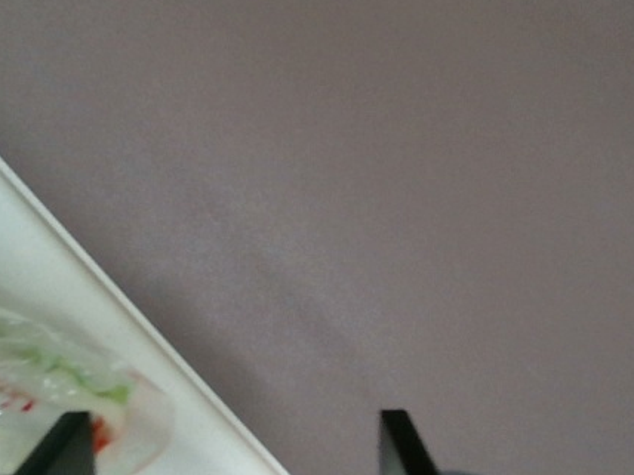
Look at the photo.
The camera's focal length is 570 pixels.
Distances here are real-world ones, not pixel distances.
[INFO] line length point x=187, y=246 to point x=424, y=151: 5.1 in
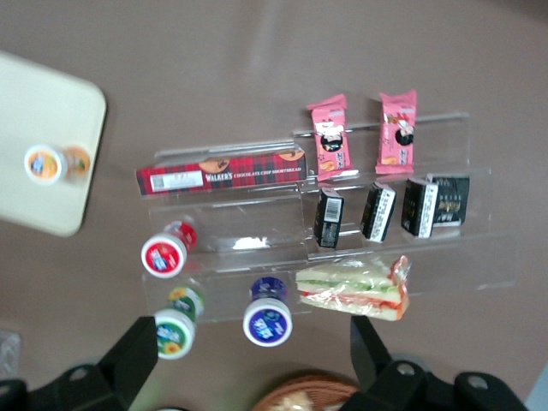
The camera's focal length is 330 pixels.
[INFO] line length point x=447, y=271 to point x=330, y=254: 11.1 in
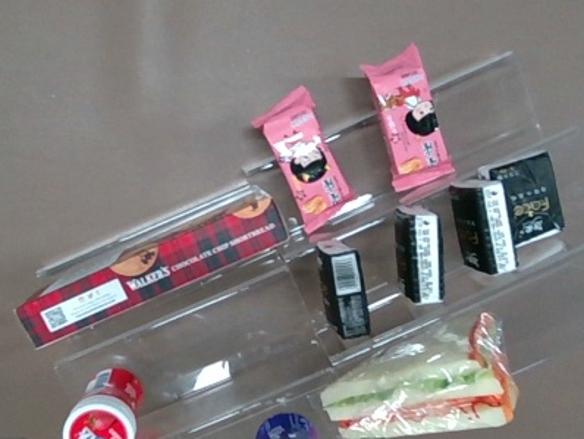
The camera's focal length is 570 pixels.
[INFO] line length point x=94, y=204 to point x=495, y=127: 16.4 in
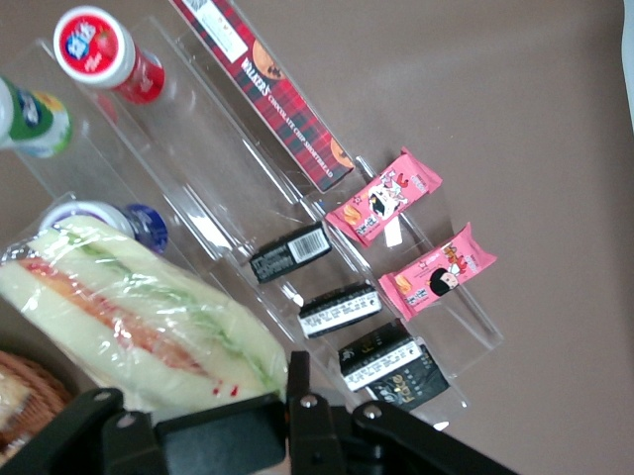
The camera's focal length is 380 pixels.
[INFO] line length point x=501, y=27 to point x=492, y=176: 7.1 in
